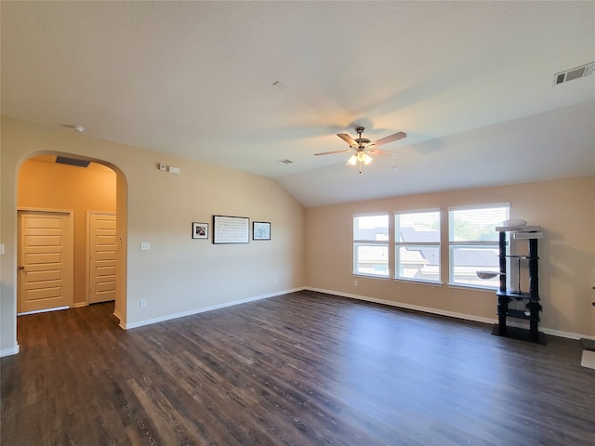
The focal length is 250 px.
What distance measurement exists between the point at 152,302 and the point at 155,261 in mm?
696

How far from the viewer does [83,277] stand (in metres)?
5.51

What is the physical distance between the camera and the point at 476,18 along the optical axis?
1.69 meters

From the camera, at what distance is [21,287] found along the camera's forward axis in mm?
4789

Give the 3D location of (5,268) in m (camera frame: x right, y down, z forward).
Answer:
(-3.60, 0.57, 3.10)

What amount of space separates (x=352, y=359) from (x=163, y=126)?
390 centimetres

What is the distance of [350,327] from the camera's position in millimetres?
4180

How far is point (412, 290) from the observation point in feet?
17.5

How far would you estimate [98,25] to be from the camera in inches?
70.1

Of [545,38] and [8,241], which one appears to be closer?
[545,38]

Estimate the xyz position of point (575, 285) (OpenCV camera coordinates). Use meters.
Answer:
(4.17, 0.94, 3.77)

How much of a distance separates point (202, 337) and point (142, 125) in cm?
310

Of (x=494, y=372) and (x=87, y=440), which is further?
(x=494, y=372)

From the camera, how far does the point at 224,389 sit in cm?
246

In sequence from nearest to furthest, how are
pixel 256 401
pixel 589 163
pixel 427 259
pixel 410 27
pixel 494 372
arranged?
1. pixel 410 27
2. pixel 256 401
3. pixel 494 372
4. pixel 589 163
5. pixel 427 259

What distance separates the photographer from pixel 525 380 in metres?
2.62

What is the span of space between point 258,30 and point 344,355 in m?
3.47

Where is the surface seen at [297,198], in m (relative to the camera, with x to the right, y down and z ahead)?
(0.01, -0.69, 7.04)

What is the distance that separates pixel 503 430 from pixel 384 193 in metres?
4.37

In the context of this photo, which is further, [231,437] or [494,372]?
[494,372]

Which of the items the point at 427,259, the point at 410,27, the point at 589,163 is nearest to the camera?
the point at 410,27

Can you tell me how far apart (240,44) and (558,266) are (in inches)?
209

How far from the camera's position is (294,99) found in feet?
8.86
